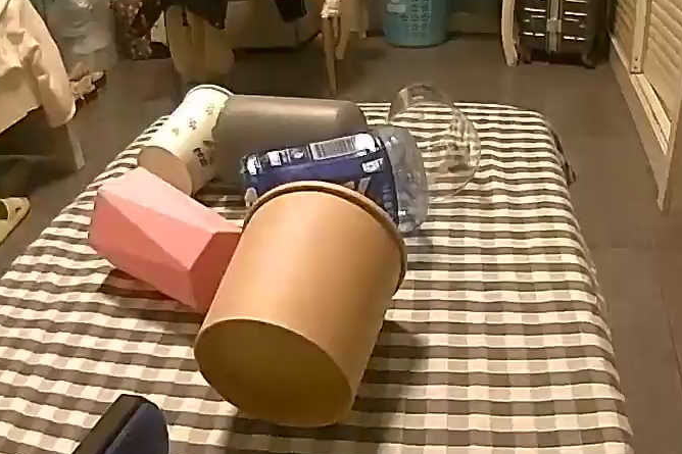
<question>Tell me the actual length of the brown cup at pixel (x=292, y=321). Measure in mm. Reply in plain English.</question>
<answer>In the real world, the longest dimension of the brown cup at pixel (x=292, y=321) is about 116 millimeters.</answer>
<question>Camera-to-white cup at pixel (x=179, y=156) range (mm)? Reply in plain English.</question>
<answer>The camera sees the white cup at pixel (x=179, y=156) at a depth of 429 millimeters.</answer>
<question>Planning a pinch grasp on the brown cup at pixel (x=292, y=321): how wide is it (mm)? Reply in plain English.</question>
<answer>The brown cup at pixel (x=292, y=321) measures 73 millimeters across.</answer>
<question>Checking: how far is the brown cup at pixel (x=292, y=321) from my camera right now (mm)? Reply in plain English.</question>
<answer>The z-distance from the camera to the brown cup at pixel (x=292, y=321) is 241 millimeters.</answer>
